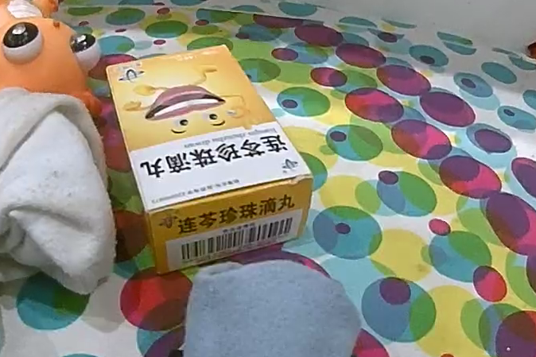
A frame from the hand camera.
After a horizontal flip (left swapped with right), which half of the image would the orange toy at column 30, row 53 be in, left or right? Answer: right
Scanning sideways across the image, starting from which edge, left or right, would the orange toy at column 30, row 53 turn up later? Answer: right
